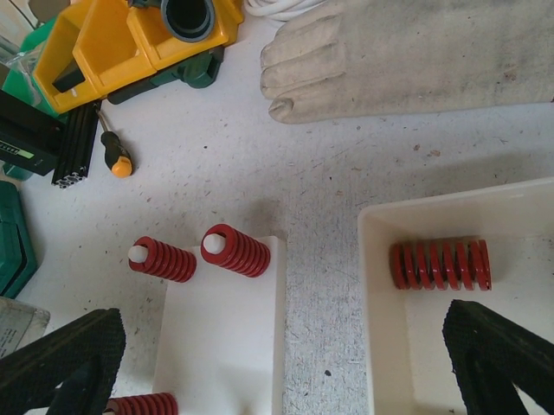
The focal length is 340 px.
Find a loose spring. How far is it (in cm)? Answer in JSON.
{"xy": [440, 264], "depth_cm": 19.8}
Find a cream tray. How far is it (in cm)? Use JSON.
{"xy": [376, 259], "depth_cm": 19.0}
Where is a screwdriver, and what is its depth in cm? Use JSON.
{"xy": [112, 154], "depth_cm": 42.9}
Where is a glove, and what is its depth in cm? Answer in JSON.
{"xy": [407, 52], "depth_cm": 27.1}
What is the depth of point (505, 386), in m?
0.078
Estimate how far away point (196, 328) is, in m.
0.283
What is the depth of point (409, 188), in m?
0.250
